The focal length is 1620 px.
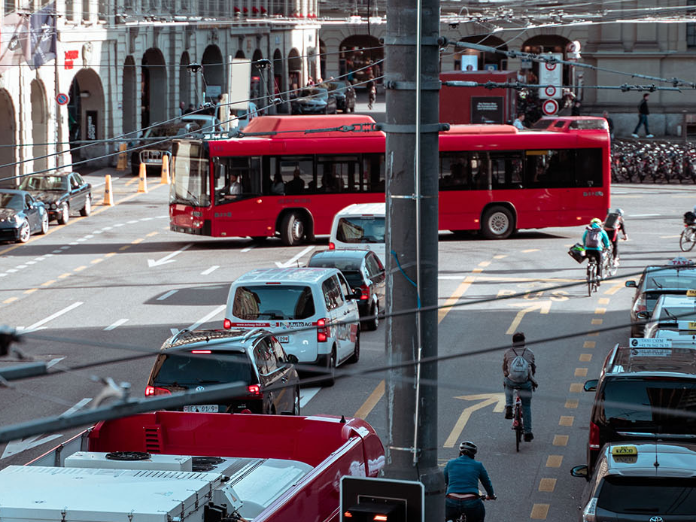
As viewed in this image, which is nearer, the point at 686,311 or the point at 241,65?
the point at 686,311

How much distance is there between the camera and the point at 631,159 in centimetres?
6068

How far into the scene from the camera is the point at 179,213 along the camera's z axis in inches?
1713

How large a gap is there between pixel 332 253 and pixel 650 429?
13.8m

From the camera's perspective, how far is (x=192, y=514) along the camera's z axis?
30.3ft

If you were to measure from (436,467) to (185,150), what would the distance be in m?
33.2

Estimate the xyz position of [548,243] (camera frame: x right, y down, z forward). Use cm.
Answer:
(533, -47, 4401)

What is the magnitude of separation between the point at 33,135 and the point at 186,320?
28.4m

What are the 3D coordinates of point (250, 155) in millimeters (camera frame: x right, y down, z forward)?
(-2535, -2765, 42470)

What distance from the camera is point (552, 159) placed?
44.0m

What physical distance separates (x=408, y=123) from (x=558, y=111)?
203ft

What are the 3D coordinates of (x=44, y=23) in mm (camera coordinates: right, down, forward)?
(-8468, -6636, 44930)

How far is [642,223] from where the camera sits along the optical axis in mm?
47620

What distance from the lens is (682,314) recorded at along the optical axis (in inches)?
798

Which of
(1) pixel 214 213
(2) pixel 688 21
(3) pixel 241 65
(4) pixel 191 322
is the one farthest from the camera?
(2) pixel 688 21

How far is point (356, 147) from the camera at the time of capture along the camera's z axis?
4262cm

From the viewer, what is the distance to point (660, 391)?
63.0ft

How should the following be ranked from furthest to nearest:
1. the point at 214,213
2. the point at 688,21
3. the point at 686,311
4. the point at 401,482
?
the point at 688,21 > the point at 214,213 > the point at 686,311 > the point at 401,482

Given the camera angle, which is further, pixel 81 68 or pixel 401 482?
pixel 81 68

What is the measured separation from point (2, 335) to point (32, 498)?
7.30 feet

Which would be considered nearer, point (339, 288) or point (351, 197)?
point (339, 288)

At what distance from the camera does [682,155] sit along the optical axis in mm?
60778

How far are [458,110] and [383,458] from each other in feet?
164
